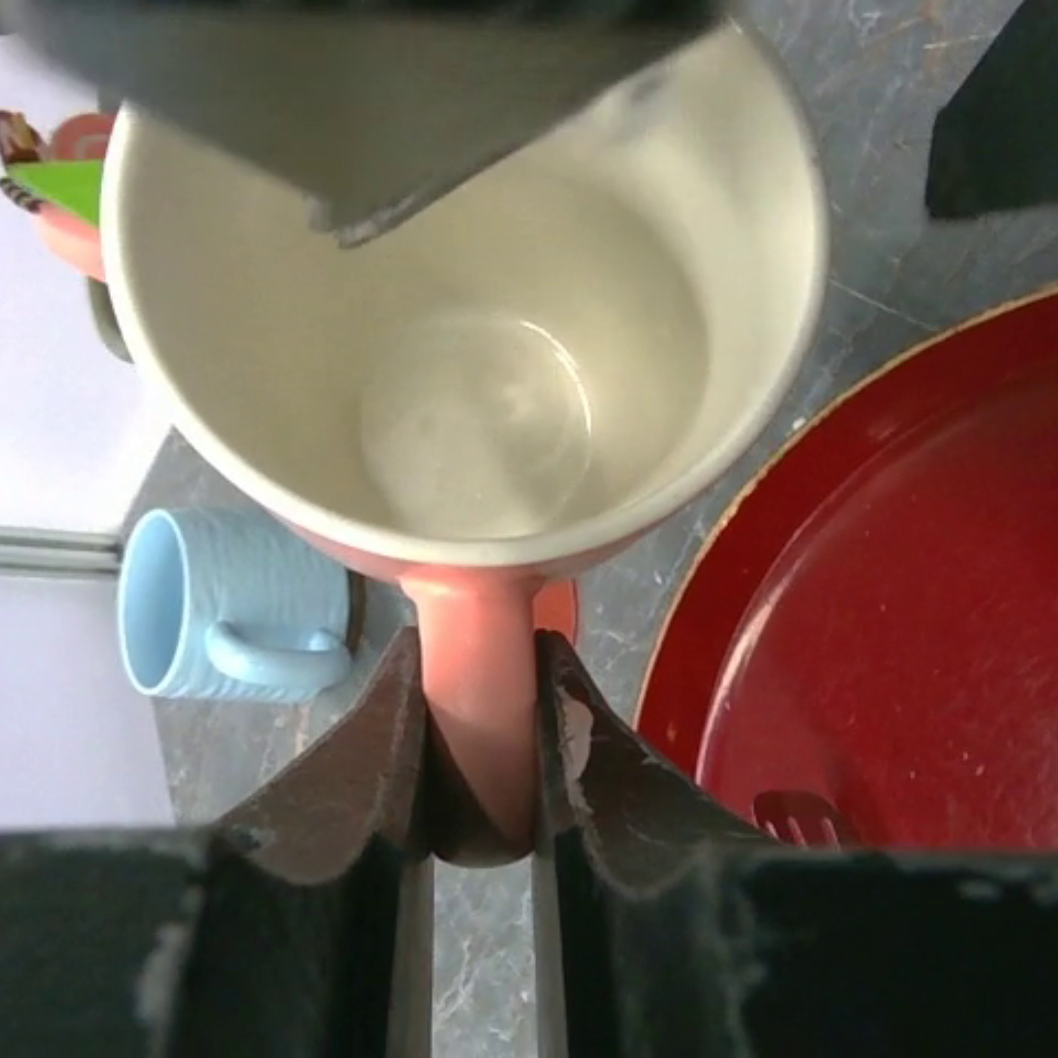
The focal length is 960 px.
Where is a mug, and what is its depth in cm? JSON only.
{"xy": [234, 607], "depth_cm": 43.9}
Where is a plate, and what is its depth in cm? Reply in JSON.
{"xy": [1039, 633], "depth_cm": 24.0}
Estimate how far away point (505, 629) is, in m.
0.113
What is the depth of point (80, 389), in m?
0.695
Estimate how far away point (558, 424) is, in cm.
15.7
